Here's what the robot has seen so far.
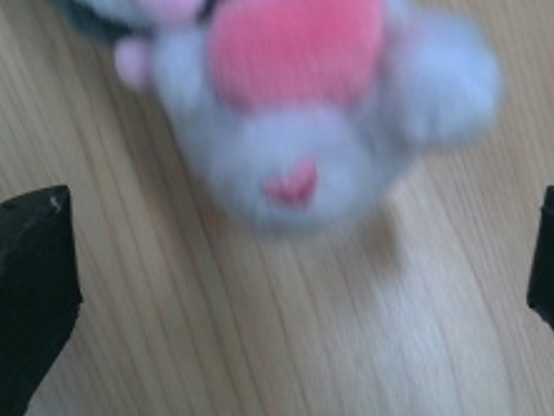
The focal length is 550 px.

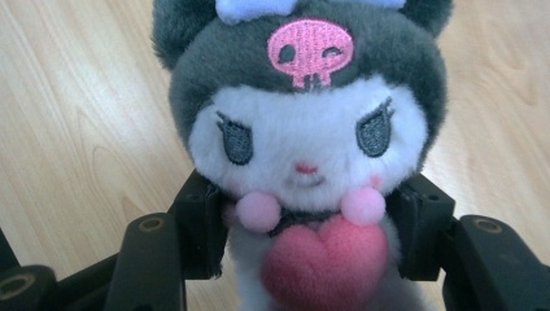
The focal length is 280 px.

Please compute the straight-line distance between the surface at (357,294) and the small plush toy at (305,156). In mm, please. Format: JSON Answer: {"value_mm": 35}
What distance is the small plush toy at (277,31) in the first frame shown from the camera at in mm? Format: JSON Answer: {"value_mm": 86}
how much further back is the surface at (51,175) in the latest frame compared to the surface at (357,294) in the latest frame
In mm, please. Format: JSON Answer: {"value_mm": 143}
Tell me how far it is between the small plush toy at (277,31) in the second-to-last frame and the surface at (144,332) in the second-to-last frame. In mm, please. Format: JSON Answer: {"value_mm": 78}
